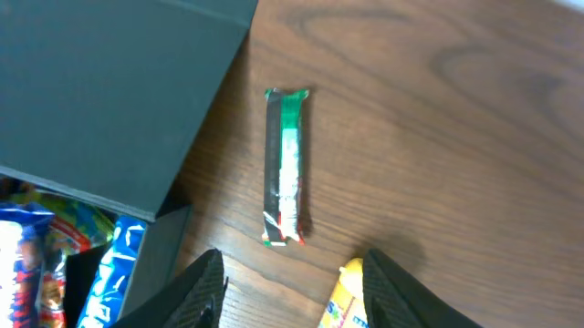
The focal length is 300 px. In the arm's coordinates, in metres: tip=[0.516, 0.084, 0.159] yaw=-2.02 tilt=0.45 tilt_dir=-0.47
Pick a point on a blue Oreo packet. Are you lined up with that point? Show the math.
Blue Oreo packet: at (100, 313)
Where the gripper would land: (288, 208)
Error right in the picture ≈ -0.142 m
Error up in the picture ≈ -0.080 m
Picture right, in the arm's axes = (cos(yaw), sin(yaw)) = (cos(-2.02), sin(-2.02)) = (-0.434, -0.901)
Picture up, in the arm's axes = (-sin(yaw), cos(yaw)) = (0.901, -0.434)
Move = error right × picture right + error up × picture up = -0.142 × (-0.434, -0.901) + (-0.080) × (0.901, -0.434) = (-0.010, 0.163) m
Goal = tip + move = (0.516, 0.084) + (-0.010, 0.163) = (0.506, 0.247) m
Length of the move = √((-0.010)² + 0.163²) = 0.163 m
Lined up (within 0.02 m)? 0.163 ≥ 0.02, so no
